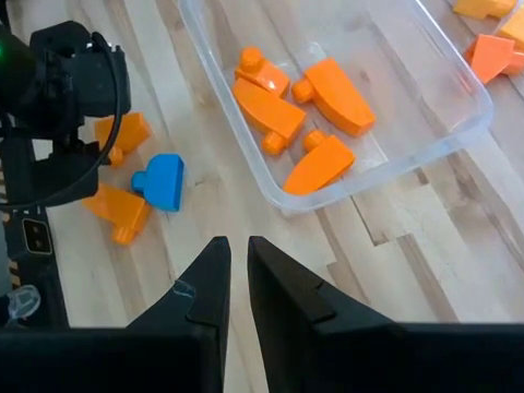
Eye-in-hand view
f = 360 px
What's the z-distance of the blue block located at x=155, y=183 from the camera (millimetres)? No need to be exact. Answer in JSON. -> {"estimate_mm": 416}
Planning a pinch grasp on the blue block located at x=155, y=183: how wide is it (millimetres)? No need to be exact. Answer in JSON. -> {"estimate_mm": 61}
